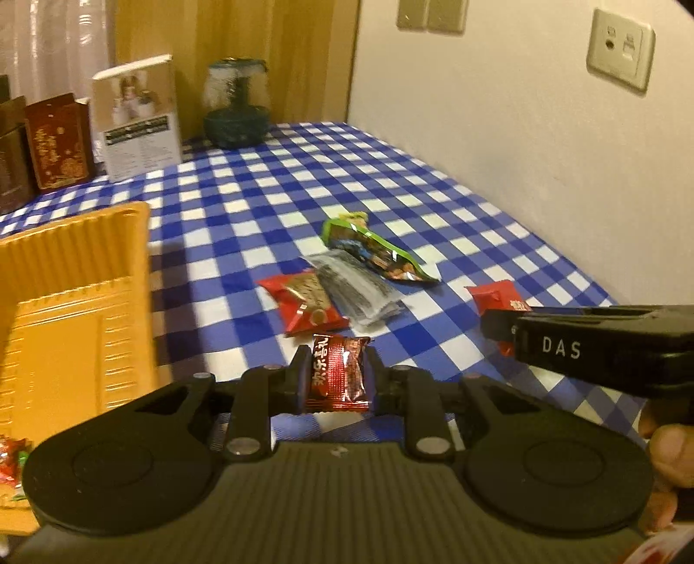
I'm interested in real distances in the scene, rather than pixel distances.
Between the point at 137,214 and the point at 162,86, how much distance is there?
0.916 ft

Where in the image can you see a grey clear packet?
[356, 291]

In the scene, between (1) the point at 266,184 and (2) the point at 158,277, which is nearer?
(2) the point at 158,277

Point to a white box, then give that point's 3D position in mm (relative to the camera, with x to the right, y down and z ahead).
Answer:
(138, 118), at (-309, -242, 388)

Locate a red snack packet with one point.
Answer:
(303, 303)

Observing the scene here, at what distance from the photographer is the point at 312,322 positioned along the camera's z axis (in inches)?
8.97

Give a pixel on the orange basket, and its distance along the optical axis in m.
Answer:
[74, 312], 0.223 m

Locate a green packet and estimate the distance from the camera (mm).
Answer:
(373, 252), 286 mm

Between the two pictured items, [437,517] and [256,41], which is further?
[256,41]

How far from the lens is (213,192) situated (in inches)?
15.81

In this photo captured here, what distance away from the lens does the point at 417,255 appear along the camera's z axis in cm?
32.7

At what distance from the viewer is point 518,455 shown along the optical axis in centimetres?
5.1

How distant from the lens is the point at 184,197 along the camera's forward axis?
15.30 inches

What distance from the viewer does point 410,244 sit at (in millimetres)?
342

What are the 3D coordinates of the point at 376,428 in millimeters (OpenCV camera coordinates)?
(24, 95, 182)

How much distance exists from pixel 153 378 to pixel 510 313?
0.608 ft

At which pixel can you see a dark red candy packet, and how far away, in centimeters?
(337, 377), 14.0 centimeters

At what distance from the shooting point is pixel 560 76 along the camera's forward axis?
0.28m

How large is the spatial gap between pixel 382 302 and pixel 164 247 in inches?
9.14

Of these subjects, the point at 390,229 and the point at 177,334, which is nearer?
the point at 177,334

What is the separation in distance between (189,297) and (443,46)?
52.9 cm

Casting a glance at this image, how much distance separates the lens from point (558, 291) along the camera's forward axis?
300 millimetres

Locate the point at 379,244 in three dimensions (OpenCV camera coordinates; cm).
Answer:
(3.7, -2.6, 28.5)
